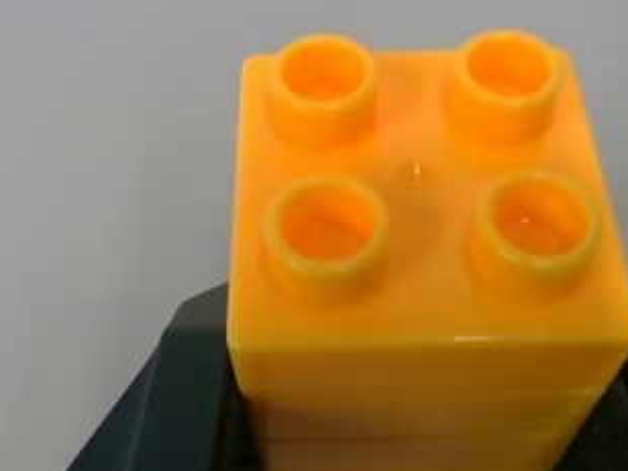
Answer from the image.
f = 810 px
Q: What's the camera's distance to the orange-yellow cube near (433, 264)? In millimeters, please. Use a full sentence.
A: The camera sees the orange-yellow cube near (433, 264) at a depth of 66 mm.
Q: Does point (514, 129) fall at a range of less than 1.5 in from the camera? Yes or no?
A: no
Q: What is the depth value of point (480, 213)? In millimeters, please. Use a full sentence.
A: Point (480, 213) lies at roughly 65 mm from the camera.
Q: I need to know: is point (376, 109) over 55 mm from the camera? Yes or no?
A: yes
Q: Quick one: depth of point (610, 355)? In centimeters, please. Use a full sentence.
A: The z-distance from the camera to point (610, 355) is 6.4 cm.
